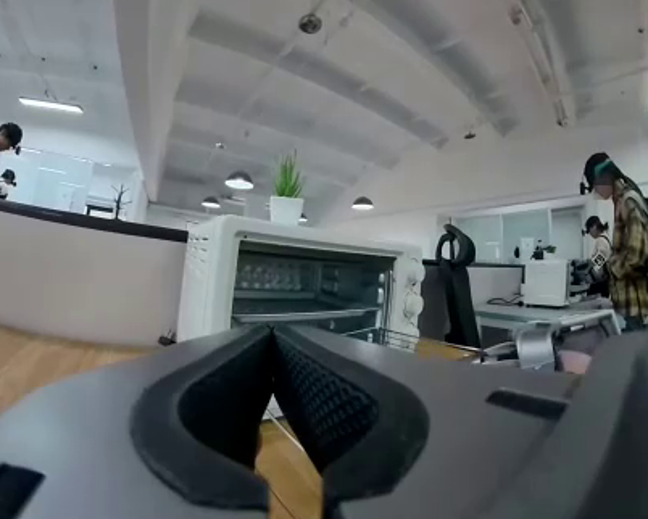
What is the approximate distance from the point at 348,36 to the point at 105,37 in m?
3.210

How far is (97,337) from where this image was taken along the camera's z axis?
359mm

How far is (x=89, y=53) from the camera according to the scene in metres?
1.570

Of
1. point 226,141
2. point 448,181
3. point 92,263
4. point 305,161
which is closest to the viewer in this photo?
point 92,263

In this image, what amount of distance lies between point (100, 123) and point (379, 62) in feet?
16.409

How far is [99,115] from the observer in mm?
2665

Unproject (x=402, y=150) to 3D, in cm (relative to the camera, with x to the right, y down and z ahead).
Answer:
(188.7, -241.6, 527.6)

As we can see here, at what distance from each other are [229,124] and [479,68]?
14.103 feet

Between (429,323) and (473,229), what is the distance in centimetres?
534.7

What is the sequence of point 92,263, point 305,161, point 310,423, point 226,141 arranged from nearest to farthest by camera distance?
1. point 310,423
2. point 92,263
3. point 226,141
4. point 305,161

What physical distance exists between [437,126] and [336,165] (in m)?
2.543

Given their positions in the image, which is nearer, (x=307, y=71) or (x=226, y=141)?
(x=307, y=71)

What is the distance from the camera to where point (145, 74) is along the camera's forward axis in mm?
1062

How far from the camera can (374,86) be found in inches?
129.24

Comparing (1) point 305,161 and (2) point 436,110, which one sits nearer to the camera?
(2) point 436,110

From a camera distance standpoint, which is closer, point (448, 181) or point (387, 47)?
point (387, 47)

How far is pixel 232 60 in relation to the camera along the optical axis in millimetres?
2415

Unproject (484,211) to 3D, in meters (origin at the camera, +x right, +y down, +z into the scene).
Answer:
(3.564, -0.897, 5.062)

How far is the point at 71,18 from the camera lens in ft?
3.146

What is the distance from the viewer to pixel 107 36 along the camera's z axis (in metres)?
1.433

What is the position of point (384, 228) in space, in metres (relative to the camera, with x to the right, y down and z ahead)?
(1.538, -0.760, 6.213)

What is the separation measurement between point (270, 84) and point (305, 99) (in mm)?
660

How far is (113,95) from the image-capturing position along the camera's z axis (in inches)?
94.68
